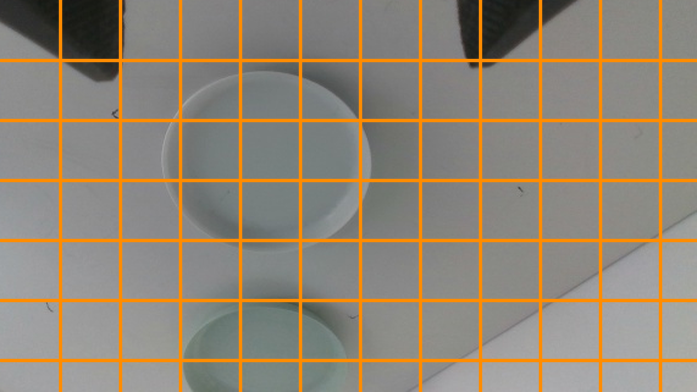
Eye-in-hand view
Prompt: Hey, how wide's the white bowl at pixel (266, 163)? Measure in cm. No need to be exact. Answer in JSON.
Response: {"estimate_cm": 19}

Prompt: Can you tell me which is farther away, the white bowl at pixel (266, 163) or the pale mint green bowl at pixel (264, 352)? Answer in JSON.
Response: {"estimate": "pale mint green bowl"}

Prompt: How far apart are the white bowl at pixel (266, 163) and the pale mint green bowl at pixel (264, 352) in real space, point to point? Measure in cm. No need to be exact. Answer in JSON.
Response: {"estimate_cm": 28}

